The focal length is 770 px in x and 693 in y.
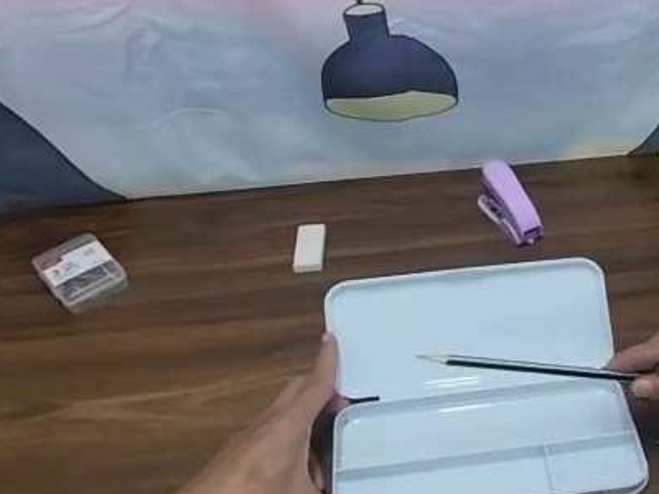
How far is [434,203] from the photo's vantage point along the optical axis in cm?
72.7

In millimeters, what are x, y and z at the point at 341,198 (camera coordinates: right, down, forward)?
(12, -52, 749)

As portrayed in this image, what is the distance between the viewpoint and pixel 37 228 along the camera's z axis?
785mm

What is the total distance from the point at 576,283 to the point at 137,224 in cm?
41.4

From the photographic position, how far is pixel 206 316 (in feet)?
2.179

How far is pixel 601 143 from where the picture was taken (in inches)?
27.94

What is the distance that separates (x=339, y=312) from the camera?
0.568m

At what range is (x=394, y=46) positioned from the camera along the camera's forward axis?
0.592 meters

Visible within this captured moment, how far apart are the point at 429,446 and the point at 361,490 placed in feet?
0.171

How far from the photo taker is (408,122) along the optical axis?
67.6 cm

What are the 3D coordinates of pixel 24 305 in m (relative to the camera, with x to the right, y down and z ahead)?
(-0.238, 0.047, 0.703)

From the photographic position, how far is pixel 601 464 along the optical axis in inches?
19.99

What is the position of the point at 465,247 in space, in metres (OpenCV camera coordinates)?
(0.120, 0.001, 0.685)

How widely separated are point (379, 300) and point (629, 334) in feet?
0.659

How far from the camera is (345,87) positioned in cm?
63.6
